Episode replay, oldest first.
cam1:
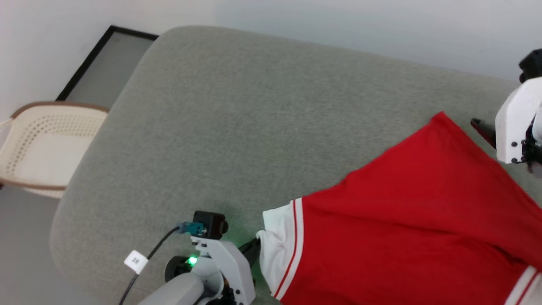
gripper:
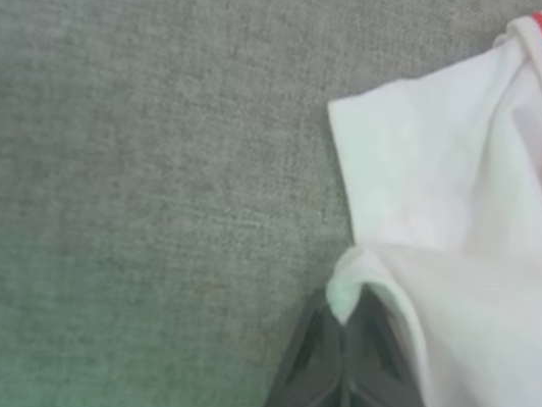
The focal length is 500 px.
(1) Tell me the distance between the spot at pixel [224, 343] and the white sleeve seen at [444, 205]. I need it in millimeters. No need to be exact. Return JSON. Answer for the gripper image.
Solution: {"estimate_mm": 50}
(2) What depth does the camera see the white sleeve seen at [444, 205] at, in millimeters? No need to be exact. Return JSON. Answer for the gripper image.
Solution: {"estimate_mm": 99}
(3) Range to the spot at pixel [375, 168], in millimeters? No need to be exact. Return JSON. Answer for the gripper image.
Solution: {"estimate_mm": 98}
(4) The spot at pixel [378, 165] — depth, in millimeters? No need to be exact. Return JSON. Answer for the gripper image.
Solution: {"estimate_mm": 99}
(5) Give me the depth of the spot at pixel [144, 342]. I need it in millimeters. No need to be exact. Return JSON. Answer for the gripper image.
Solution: {"estimate_mm": 88}
